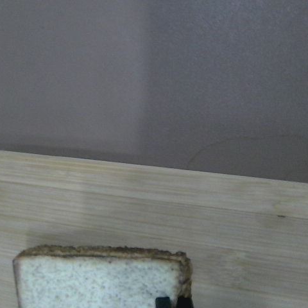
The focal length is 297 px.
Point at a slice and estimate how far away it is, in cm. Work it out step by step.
Location: (97, 283)
Edges: (14, 276), (191, 276)
Apparent span = 191 - 14 = 177 px
Actual span: about 10.1 cm
Distance = focal length * actual span / apparent span = 297 * 10.1 / 177 = 16.9 cm
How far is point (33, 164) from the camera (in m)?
0.196
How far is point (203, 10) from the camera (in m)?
0.193
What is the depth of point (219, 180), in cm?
17.6
